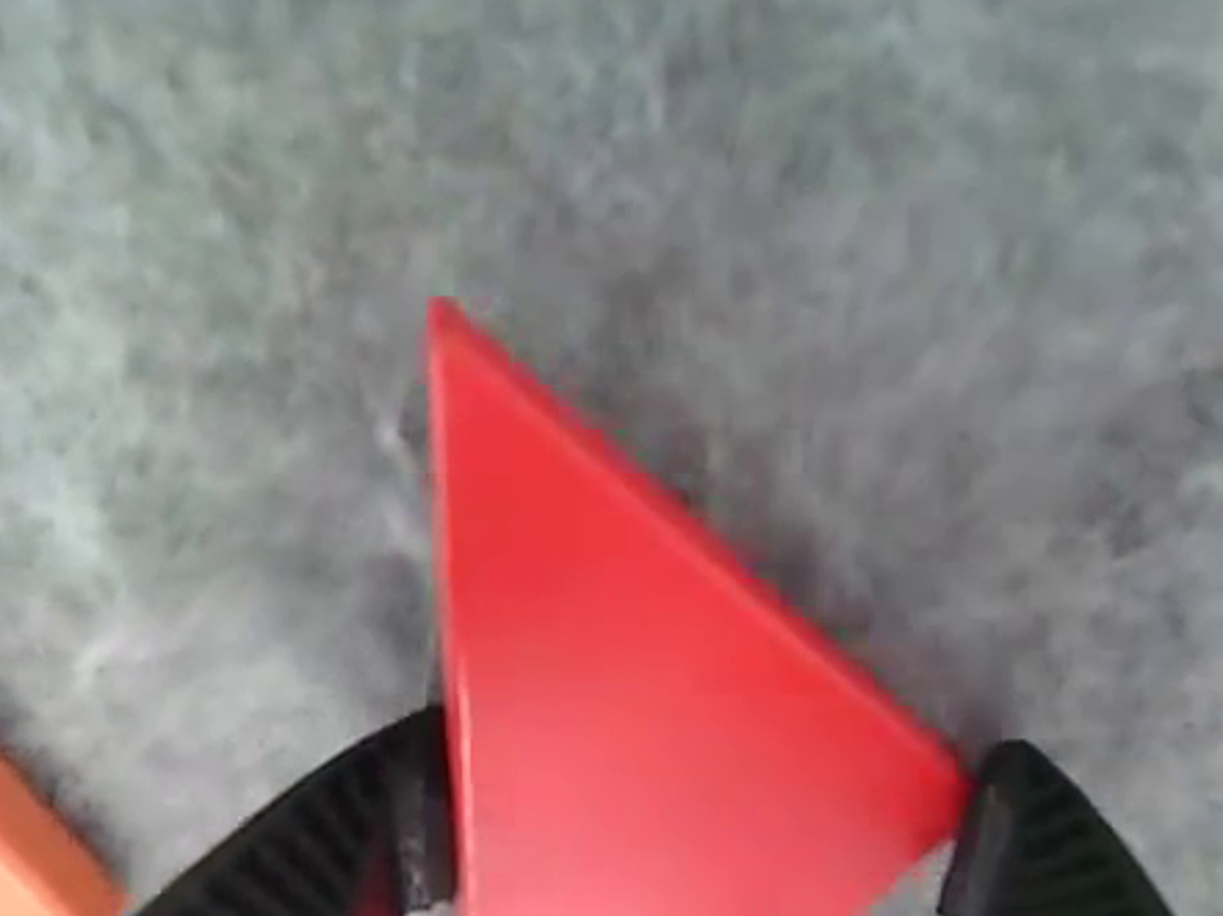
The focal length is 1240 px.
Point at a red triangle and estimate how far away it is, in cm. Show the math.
Location: (690, 790)
Edge pixels: (452, 748), (911, 719)
Apparent size = sqrt((911 - 452)^2 + (748 - 719)^2) = 460 px
Actual size ≈ 4.1 cm
Depth = focal length * actual size / apparent size = 1240 * 4.1 / 460 = 11.1 cm
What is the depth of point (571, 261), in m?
0.095
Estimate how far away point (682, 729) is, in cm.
10.8
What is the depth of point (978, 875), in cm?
10.7
